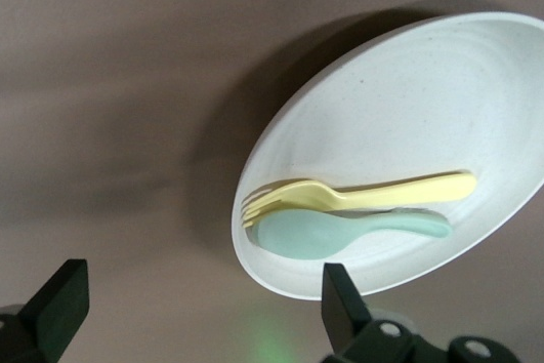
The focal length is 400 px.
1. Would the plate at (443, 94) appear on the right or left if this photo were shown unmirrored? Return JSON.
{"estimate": "right"}
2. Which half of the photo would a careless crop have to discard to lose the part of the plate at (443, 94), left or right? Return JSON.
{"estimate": "right"}
